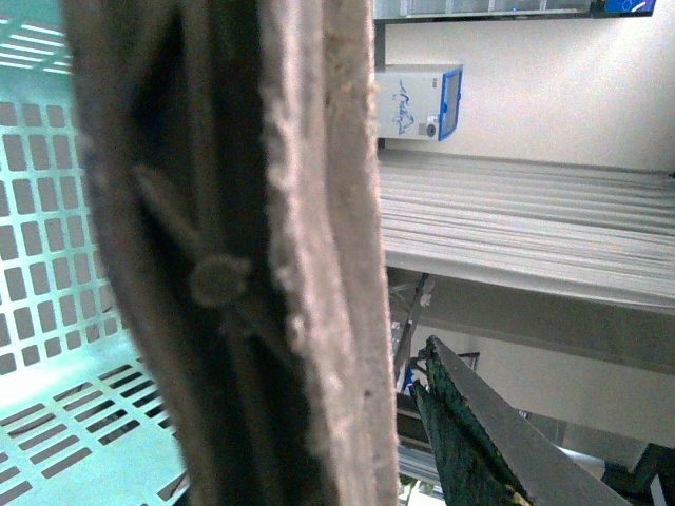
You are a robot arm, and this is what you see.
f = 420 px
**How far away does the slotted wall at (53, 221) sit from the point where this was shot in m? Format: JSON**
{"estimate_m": 0.281}

